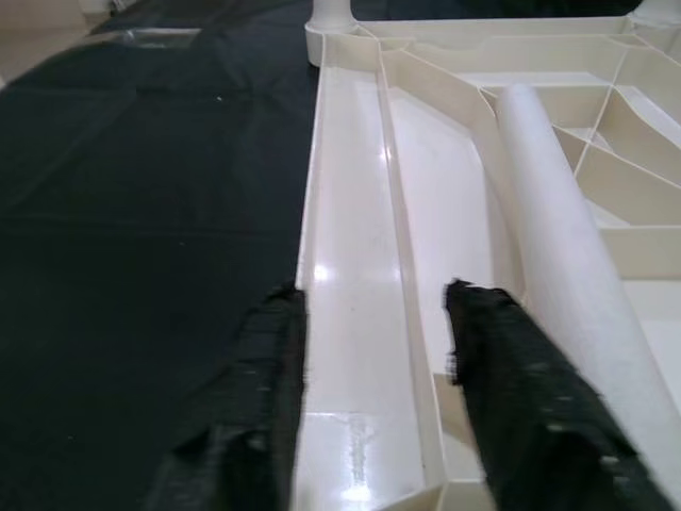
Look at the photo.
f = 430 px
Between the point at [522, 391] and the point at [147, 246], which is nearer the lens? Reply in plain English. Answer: Closer: the point at [522, 391]
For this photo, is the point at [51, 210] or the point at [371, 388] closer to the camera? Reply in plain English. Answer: The point at [371, 388], I think.
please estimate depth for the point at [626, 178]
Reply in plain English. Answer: The camera is 0.245 m from the point at [626, 178].
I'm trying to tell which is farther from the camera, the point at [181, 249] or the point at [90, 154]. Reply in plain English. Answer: Farther: the point at [90, 154]
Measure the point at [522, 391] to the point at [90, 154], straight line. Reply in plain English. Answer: approx 0.404 m
